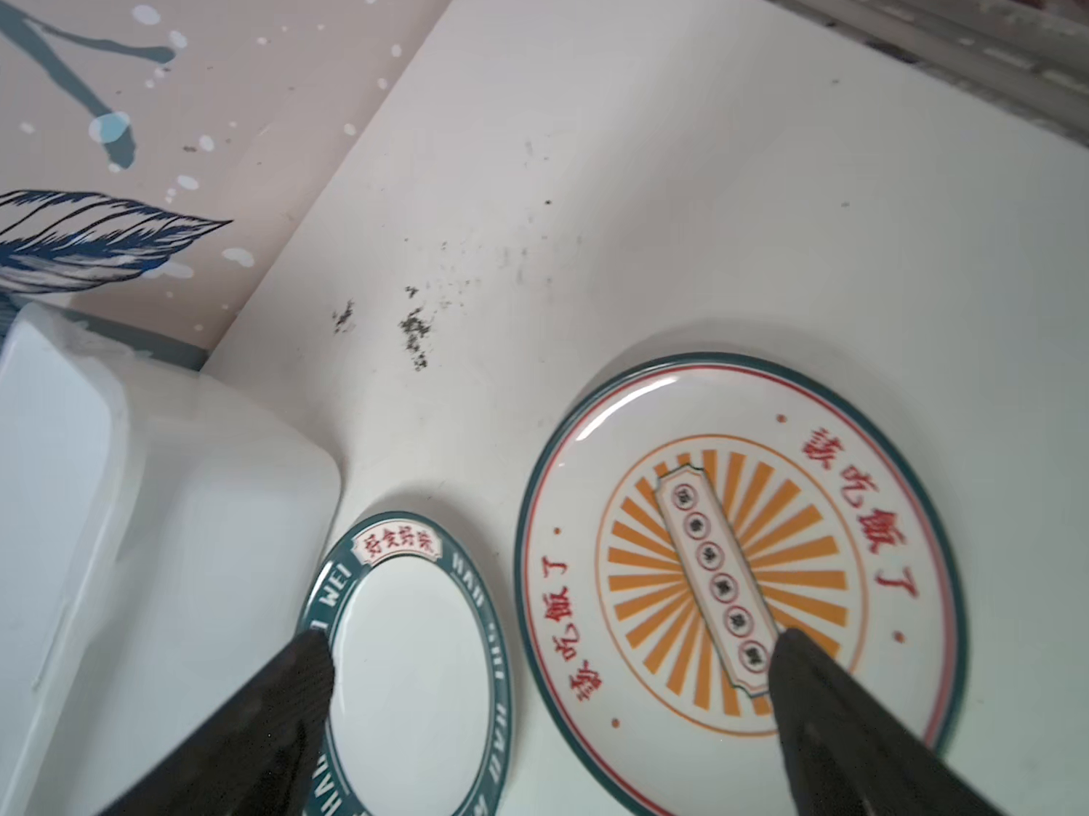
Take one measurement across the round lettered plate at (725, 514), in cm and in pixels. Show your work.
Physical size ≈ 18.3 cm
Edge pixels: (530, 665), (927, 497)
Size in the image = √((927 − 530)² + (665 − 497)²) = 431 px
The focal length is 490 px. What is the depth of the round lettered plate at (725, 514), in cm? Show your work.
Distance from the camera = focal length × physical size ÷ size in the image = 490 × 18.3 ÷ 431 = 20.8 cm
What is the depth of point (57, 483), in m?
0.418
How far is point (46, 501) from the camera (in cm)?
41.7
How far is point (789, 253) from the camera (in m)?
0.229
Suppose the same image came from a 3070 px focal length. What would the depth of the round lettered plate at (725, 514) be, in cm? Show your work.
Distance from the camera = focal length × physical size ÷ size in the image = 3070 × 18.3 ÷ 431 = 130.4 cm
